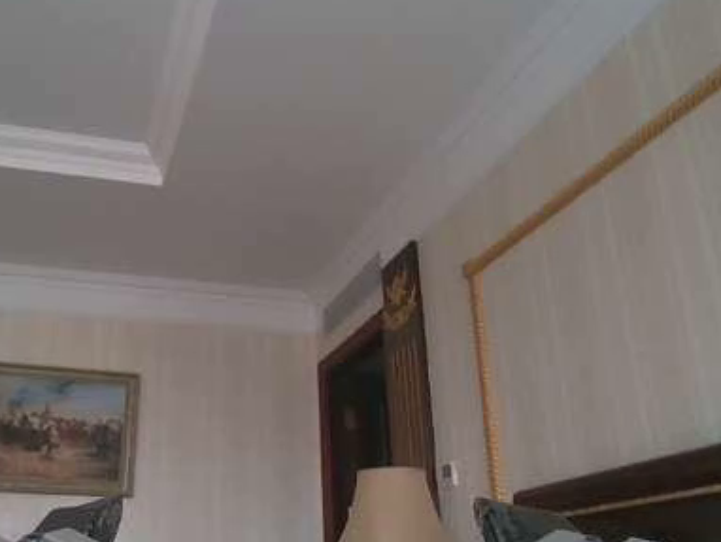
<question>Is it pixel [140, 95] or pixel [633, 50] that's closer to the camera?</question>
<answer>pixel [633, 50]</answer>
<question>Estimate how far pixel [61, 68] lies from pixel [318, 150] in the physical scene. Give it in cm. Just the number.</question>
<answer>98</answer>
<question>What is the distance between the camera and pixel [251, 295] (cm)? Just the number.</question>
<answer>406</answer>
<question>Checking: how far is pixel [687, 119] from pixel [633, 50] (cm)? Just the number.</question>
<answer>31</answer>
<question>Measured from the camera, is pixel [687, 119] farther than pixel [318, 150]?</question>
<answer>no</answer>
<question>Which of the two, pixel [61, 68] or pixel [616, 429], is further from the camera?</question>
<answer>pixel [61, 68]</answer>
